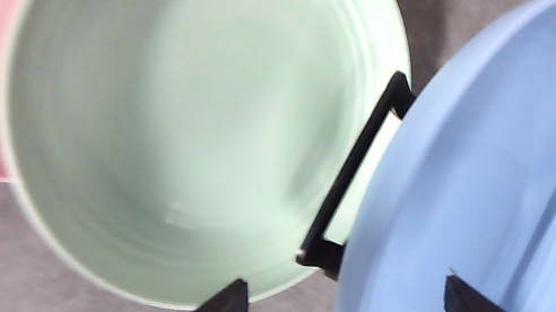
What is the remaining forward travel for the fingers to reach the blue plate at pixel <505, 208>?

8.5 centimeters

Determine if the blue plate at pixel <505, 208> is positioned left of the end effector.

no

